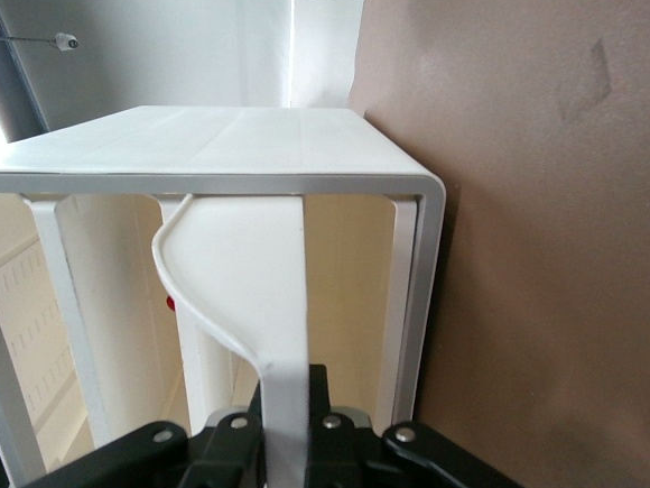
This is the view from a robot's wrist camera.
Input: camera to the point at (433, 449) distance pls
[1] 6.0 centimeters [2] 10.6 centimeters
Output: [2] 10.6 centimeters
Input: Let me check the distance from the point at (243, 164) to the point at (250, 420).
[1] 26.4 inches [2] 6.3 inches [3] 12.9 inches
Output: [2] 6.3 inches
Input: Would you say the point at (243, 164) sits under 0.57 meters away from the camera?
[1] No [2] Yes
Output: [2] Yes
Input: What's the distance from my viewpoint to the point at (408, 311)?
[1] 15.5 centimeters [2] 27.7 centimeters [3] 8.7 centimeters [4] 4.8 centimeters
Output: [2] 27.7 centimeters
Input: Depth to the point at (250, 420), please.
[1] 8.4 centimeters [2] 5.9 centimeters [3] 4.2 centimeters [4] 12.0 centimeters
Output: [4] 12.0 centimeters
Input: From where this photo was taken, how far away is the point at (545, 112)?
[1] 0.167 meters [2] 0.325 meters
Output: [1] 0.167 meters
